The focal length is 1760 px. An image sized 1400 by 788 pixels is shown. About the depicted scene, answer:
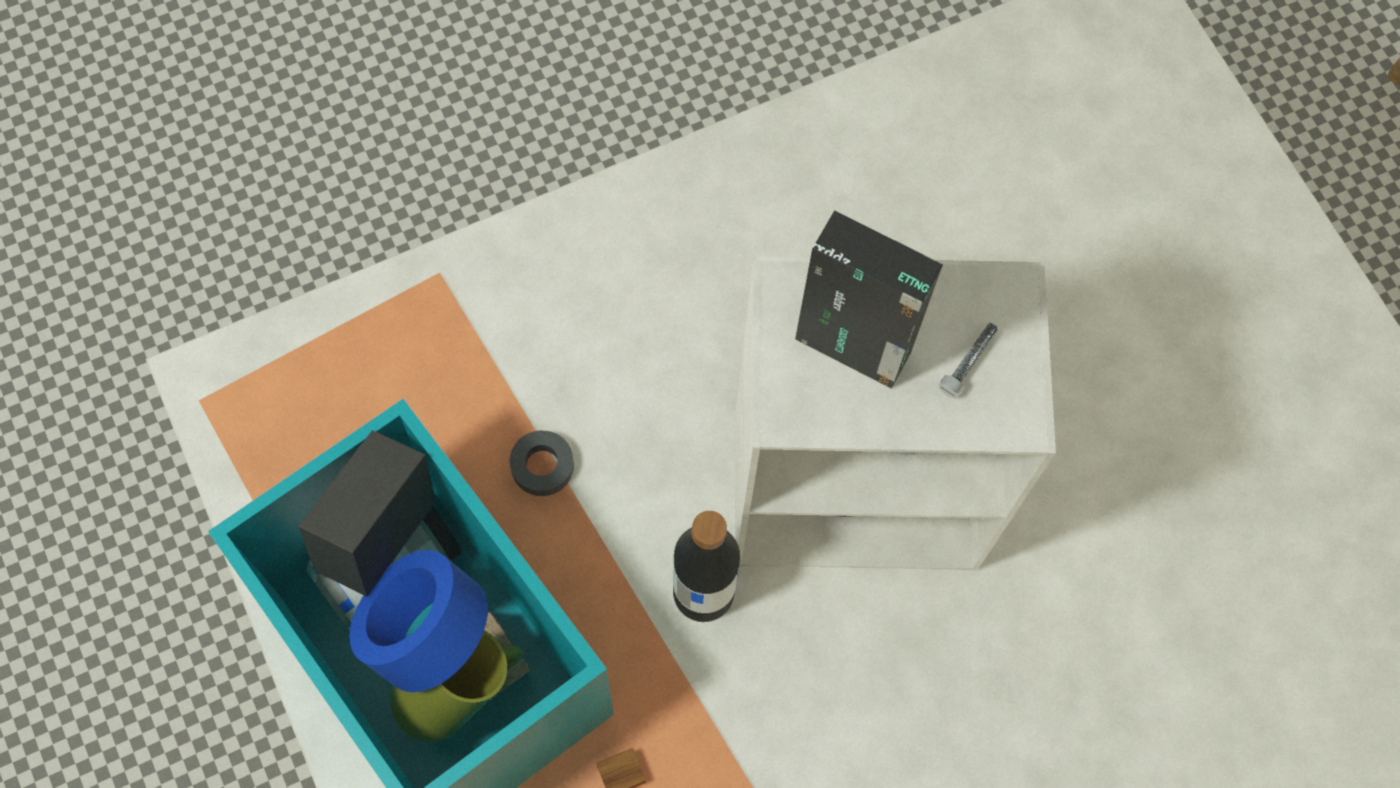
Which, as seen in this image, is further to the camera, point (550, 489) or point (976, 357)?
point (550, 489)

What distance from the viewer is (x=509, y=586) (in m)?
1.645

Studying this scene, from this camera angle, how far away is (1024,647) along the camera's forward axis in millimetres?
1699

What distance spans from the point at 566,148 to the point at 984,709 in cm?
120.4

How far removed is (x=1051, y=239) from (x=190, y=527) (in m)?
1.221

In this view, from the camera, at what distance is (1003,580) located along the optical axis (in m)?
1.722

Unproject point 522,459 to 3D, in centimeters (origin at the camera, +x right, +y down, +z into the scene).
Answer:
(-17.5, 6.5, 173.2)

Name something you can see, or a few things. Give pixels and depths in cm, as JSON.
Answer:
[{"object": "bolt", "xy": [967, 363], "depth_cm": 139.0}]

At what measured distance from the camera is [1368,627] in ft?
5.618

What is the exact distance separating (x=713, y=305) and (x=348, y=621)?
0.492m

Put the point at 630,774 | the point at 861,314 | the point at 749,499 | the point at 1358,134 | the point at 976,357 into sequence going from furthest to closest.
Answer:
the point at 1358,134 → the point at 630,774 → the point at 749,499 → the point at 976,357 → the point at 861,314

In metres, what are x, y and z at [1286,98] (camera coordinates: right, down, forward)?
(0.875, -0.441, 2.621)

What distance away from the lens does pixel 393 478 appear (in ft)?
4.892

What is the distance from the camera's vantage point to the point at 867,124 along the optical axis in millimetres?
1893

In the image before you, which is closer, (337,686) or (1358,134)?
(337,686)

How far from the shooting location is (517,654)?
5.095 ft

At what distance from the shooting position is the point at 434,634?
1.444 meters

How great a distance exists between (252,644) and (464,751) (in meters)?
0.755
